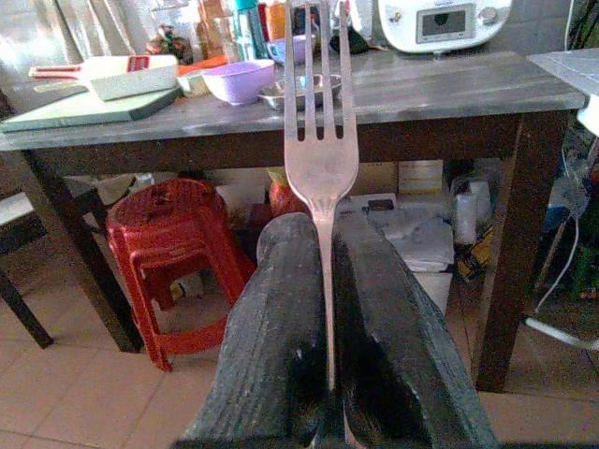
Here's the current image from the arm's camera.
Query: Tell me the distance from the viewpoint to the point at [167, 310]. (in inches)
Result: 52.3 in.
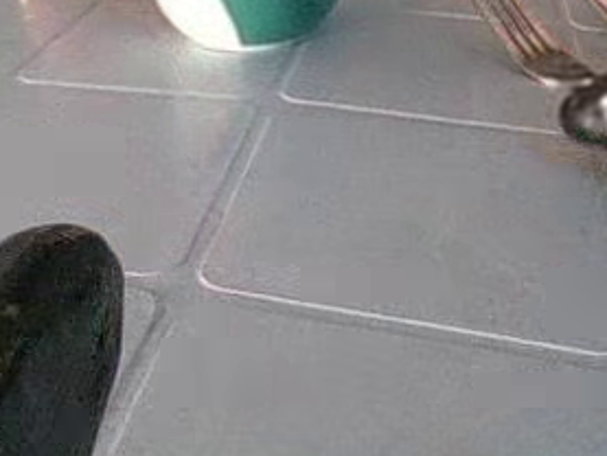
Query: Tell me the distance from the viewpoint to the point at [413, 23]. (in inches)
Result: 14.5 in.
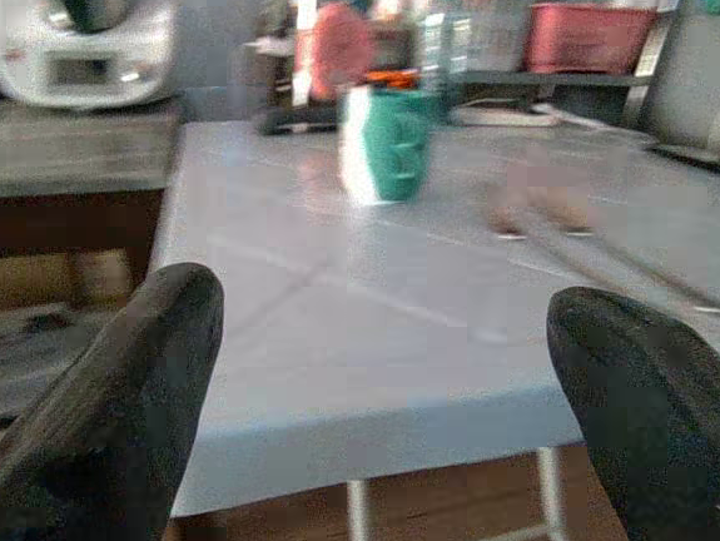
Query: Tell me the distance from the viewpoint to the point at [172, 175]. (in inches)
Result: 21.7 in.
